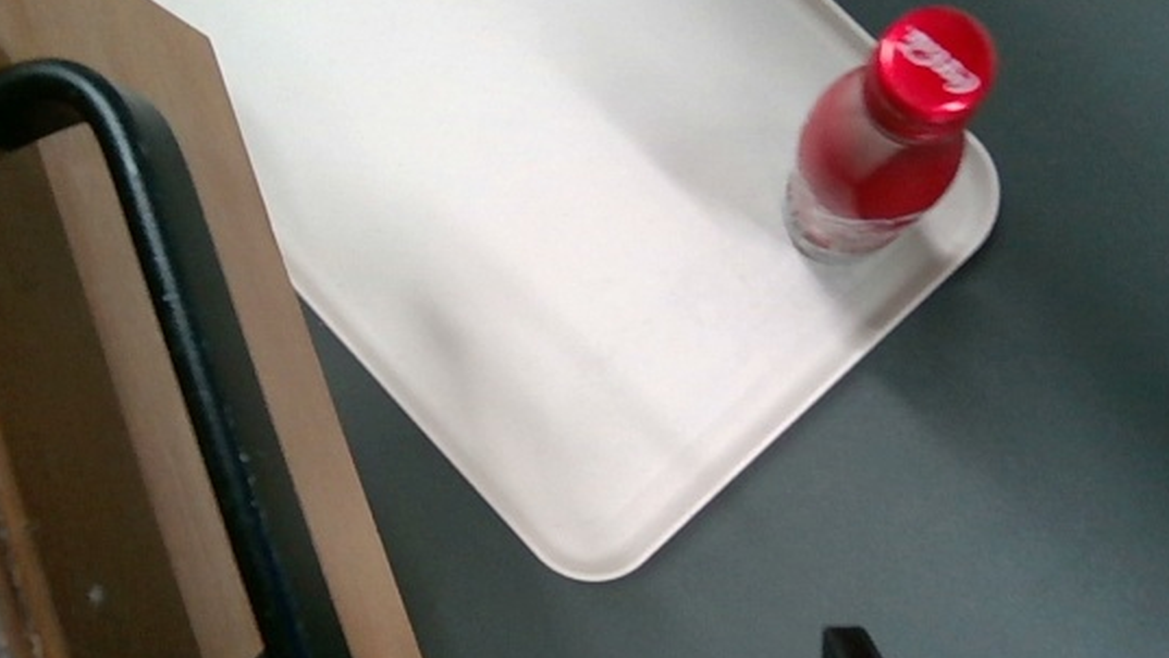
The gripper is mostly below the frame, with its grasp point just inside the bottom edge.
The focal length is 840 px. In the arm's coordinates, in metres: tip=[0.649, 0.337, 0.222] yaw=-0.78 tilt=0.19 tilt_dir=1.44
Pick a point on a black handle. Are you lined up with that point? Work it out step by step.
Black handle: at (20, 103)
Where the gripper would land: (659, 478)
Error right in the image ~ -0.077 m
Error up in the image ~ 0.093 m
Image right, in the arm's axes = (cos(yaw), sin(yaw)) = (cos(-0.78), sin(-0.78)) = (0.711, -0.703)
Image up, in the arm's axes = (-sin(yaw), cos(yaw)) = (0.703, 0.711)
Move = error right * image right + error up * image up = -0.077 * (0.711, -0.703) + 0.093 * (0.703, 0.711) = (0.011, 0.120) m
Target = tip + move = (0.649, 0.337) + (0.011, 0.120) = (0.660, 0.457) m
Length of the move = sqrt(0.011**2 + 0.120**2) = 0.121 m
Lined up (within 0.02 m)? 0.121 >= 0.02, so no
